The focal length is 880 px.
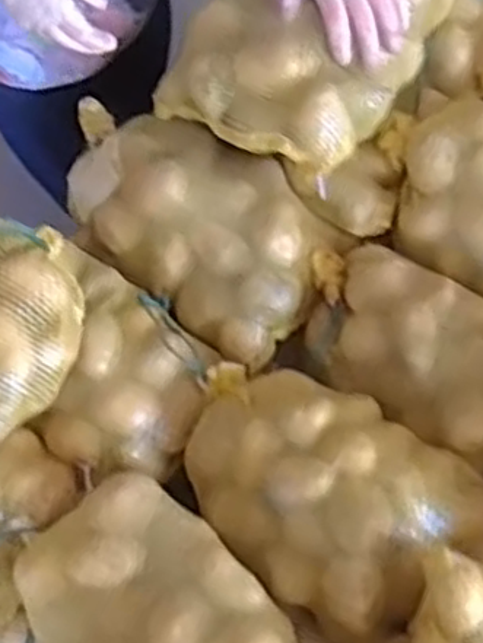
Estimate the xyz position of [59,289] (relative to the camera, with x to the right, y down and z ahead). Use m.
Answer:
(-0.173, -0.029, 0.859)

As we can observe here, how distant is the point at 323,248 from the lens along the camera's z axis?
3.233 ft

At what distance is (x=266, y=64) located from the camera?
92.1 centimetres

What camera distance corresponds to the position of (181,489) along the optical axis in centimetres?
93.7

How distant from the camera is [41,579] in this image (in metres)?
0.81

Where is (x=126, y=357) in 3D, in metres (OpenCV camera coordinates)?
(-0.116, 0.038, 0.902)

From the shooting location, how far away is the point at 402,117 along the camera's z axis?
1.01 m

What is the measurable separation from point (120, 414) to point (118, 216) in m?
0.23

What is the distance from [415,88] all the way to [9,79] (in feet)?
1.59

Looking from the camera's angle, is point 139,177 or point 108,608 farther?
point 139,177

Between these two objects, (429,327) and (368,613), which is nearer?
(368,613)

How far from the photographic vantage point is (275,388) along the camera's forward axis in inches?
36.10

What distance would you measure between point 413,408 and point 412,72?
0.37 meters

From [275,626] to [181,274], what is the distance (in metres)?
0.40

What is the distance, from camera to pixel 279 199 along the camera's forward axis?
990 millimetres

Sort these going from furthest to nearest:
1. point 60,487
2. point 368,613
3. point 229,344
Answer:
1. point 229,344
2. point 60,487
3. point 368,613

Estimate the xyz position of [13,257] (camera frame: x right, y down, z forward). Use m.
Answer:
(-0.211, -0.058, 0.846)

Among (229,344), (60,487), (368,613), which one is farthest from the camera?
(229,344)

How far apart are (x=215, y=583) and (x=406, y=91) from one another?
593 millimetres

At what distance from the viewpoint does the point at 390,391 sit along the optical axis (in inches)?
36.19

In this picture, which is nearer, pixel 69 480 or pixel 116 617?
pixel 116 617

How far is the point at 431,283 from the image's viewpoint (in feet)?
3.03

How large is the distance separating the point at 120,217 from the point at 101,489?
1.042 ft
